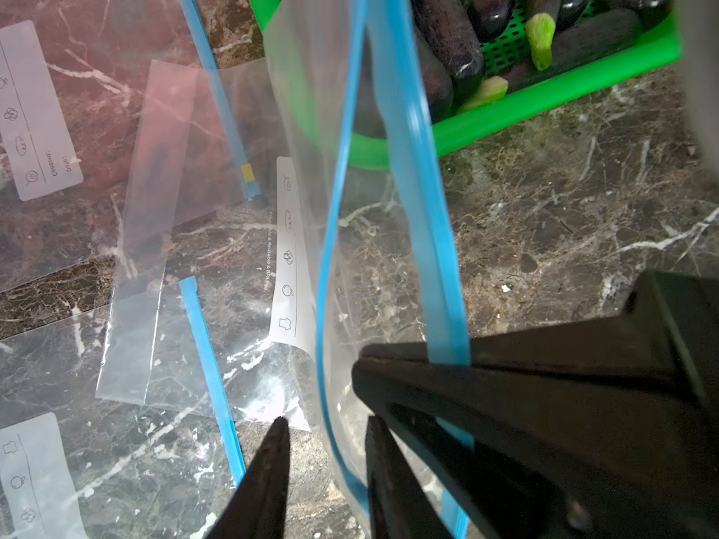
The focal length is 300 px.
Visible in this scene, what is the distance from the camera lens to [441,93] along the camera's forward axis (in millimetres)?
231

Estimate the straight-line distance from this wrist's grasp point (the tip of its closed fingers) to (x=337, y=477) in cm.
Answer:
20.5

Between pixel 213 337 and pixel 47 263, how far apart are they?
0.150 m

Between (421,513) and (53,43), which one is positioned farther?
(53,43)

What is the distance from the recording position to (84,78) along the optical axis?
23.0 cm

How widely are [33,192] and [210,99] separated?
166 mm

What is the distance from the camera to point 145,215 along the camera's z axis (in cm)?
23.8

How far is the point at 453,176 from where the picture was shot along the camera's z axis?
0.936 feet

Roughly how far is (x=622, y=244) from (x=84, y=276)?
18.97 inches

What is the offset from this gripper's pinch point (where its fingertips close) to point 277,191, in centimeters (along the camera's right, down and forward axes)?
(-6.3, -11.3, 16.2)

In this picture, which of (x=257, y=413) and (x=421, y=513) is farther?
(x=257, y=413)

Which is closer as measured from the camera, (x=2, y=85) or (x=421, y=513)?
(x=421, y=513)

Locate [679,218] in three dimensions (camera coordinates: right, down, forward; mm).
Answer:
(299, -46, 322)

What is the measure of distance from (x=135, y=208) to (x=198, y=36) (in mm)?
154

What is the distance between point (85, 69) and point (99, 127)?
0.164ft

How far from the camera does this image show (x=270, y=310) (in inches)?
10.05

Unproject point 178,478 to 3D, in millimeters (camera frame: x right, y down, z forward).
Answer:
(-152, 163, 240)

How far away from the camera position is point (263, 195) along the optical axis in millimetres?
256

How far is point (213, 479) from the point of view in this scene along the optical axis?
0.803 ft

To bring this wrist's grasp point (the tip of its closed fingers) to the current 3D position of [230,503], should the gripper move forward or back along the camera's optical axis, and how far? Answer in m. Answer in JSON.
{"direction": "back", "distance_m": 0.033}

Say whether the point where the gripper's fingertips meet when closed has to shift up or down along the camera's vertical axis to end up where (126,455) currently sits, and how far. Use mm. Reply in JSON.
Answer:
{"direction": "down", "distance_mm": 97}

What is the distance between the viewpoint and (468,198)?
0.287 meters

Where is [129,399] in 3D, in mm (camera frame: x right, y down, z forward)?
(-193, 101, 234)

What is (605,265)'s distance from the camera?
0.308 metres

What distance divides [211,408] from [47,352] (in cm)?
14.2
